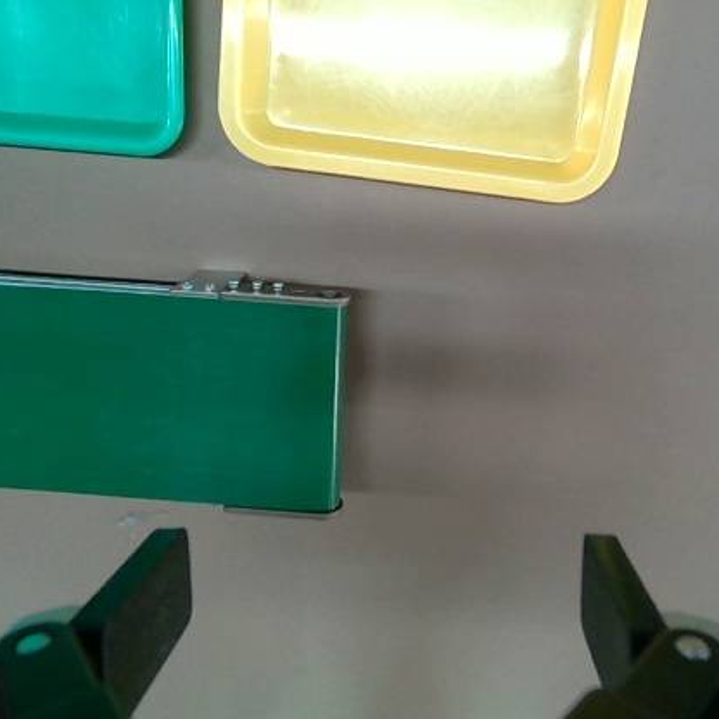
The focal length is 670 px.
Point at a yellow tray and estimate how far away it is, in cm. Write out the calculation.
Position in the image: (426, 37)
Opposite edges: (224, 29), (637, 47)
Size in pixels = √((637 − 224)² + (47 − 29)²) = 413 px
Real size ≈ 26.4 cm
Distance from the camera = focal length × real size ÷ size in pixels = 670 × 26.4 ÷ 413 = 42.8 cm
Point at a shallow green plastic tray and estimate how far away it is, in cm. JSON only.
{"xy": [30, 6], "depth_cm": 44.7}
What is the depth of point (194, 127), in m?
0.469
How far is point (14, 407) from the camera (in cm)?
45.0
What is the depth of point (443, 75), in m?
0.456
